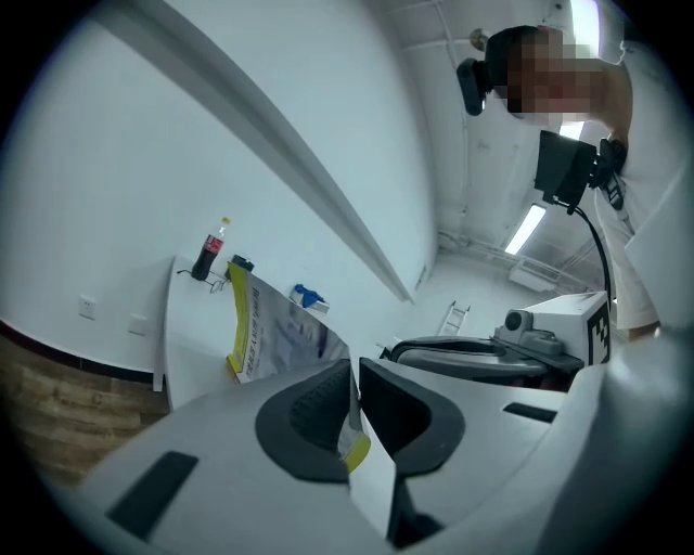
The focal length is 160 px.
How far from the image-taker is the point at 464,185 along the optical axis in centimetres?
175.5

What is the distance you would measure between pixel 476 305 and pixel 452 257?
1204 millimetres

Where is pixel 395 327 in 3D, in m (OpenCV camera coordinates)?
(0.973, 1.077, 3.422)

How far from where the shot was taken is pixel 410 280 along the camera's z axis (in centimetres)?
252.6

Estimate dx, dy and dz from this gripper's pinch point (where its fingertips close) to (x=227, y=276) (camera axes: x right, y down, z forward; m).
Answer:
(-0.595, -0.062, 0.561)

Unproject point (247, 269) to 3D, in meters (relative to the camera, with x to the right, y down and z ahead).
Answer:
(-0.480, -0.044, 0.691)

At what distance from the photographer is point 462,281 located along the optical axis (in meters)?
3.20

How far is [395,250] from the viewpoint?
1710mm

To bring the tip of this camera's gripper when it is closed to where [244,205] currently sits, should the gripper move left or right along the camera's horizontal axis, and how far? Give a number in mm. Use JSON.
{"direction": "left", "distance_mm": 502}

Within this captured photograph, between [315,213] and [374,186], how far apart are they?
493 millimetres

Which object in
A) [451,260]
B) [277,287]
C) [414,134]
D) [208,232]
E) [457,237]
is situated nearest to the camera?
[208,232]

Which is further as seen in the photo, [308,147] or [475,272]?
[475,272]

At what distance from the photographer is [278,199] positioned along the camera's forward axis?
2.503 ft

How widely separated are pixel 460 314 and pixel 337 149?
3.58 meters

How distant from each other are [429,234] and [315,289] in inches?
90.14

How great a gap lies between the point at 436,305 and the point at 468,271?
42.18 inches

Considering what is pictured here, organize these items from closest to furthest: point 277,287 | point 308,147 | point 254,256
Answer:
point 308,147
point 254,256
point 277,287

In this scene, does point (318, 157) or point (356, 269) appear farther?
point (356, 269)

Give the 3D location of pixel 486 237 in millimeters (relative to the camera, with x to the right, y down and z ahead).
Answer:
(2660, -803, 2623)

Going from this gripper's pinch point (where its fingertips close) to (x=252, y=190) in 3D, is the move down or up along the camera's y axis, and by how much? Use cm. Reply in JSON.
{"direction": "up", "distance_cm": 46.9}

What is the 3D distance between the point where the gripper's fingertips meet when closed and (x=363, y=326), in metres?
2.14

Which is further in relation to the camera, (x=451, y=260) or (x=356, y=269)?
(x=451, y=260)

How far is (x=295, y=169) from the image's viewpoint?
0.76m

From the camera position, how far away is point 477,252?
9.416ft

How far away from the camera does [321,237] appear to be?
108.7 cm

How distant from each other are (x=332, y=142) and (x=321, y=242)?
616 millimetres

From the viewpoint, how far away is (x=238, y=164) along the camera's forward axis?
1.788 feet
